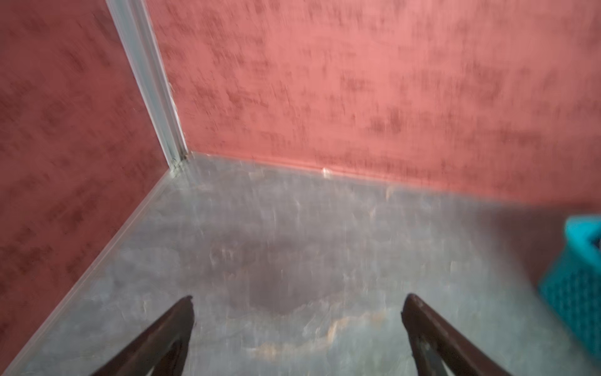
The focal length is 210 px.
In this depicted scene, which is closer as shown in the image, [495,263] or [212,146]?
[495,263]

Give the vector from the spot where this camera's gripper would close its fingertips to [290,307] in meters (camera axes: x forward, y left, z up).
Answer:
(0.172, 0.008, -0.091)

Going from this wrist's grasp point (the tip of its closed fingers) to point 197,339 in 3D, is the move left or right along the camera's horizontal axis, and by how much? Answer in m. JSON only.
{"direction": "left", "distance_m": 0.111}

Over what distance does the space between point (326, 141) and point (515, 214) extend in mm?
405

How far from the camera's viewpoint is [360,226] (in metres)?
0.365

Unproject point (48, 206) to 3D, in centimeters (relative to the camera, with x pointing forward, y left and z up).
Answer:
(25.8, 30.6, -2.2)

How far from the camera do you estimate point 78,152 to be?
284 millimetres

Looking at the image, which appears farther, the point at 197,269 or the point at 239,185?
the point at 239,185

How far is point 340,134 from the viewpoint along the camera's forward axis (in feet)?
1.401

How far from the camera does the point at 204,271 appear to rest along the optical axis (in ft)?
0.937

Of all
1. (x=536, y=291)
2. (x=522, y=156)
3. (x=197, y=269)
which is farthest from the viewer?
(x=522, y=156)

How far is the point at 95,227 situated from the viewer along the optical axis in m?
0.323

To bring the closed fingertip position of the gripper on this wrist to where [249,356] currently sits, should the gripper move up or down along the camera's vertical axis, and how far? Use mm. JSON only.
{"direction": "down", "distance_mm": 121}

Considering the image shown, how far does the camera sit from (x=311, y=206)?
38.7 centimetres

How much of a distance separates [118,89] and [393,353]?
51.6cm

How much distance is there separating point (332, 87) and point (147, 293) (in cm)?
39.2

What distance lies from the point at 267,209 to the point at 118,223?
0.840ft

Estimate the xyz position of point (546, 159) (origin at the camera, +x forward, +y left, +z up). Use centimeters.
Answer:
(41.0, -48.2, 4.9)

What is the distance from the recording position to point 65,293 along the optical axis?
0.951 ft

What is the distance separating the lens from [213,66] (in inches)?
14.51

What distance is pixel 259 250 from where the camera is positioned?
31.5 cm

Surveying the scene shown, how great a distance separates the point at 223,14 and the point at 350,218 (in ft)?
1.195

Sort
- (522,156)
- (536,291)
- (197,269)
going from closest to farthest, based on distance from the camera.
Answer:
(197,269) → (536,291) → (522,156)

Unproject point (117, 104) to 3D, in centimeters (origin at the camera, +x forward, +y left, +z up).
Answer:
(33.3, 28.6, 12.1)

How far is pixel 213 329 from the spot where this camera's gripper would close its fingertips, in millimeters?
204

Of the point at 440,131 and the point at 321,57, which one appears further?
the point at 440,131

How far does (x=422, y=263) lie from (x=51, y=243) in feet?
1.675
